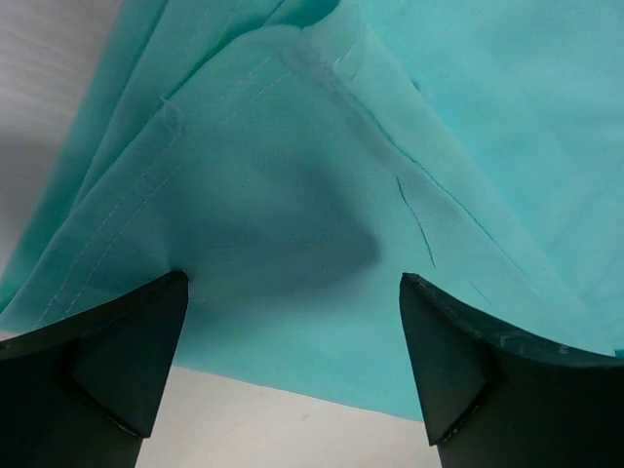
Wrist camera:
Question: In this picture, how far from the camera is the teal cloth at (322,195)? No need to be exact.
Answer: Approximately 14 cm.

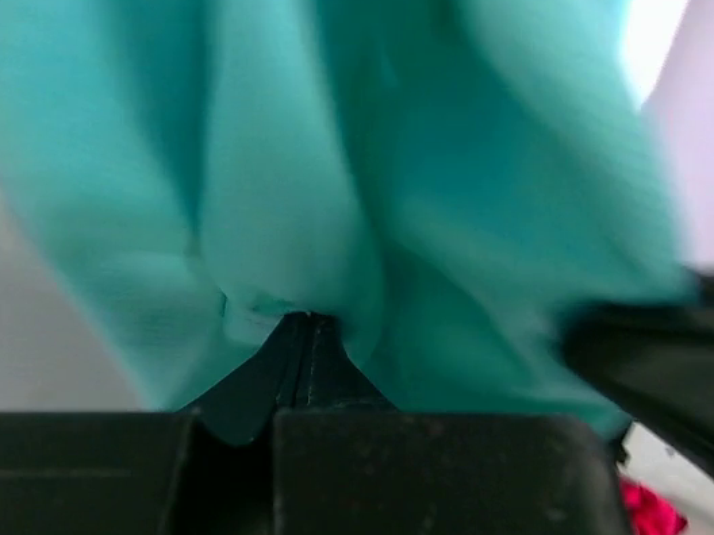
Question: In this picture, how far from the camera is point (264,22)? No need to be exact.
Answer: Approximately 10 cm.

